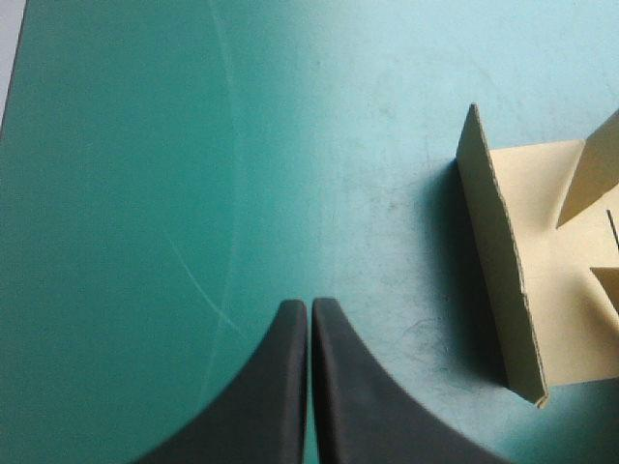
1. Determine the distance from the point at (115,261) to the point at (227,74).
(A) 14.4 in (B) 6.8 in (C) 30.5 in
B
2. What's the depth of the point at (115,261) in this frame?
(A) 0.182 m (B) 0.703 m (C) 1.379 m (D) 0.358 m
D
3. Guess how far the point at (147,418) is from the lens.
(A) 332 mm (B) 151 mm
A
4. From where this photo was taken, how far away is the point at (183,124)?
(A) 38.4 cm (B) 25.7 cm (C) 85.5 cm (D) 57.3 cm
A
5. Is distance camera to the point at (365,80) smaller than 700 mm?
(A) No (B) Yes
B
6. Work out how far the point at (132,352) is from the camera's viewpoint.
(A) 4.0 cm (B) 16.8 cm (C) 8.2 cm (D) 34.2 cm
D
